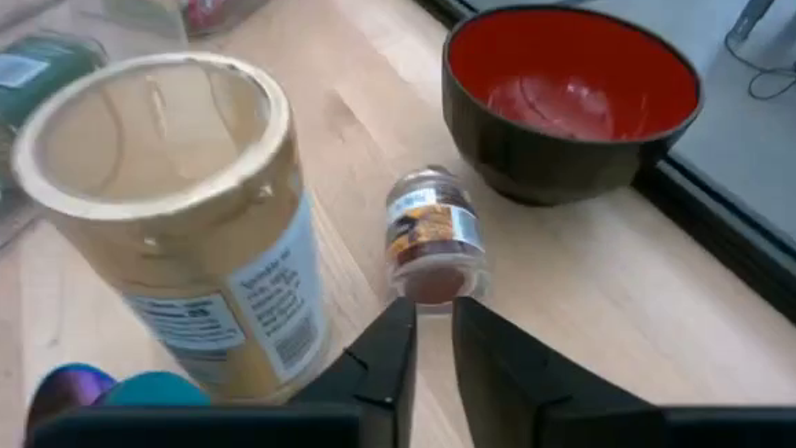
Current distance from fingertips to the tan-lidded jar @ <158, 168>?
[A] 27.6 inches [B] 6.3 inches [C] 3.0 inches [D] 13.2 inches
[C] 3.0 inches
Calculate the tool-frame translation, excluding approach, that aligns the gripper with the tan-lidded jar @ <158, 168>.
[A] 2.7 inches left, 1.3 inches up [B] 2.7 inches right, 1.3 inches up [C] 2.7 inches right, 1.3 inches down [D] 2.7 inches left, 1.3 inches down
[A] 2.7 inches left, 1.3 inches up
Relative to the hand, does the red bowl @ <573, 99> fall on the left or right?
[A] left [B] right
[B] right
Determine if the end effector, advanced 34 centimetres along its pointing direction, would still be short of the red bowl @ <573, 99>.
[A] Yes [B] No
[B] No
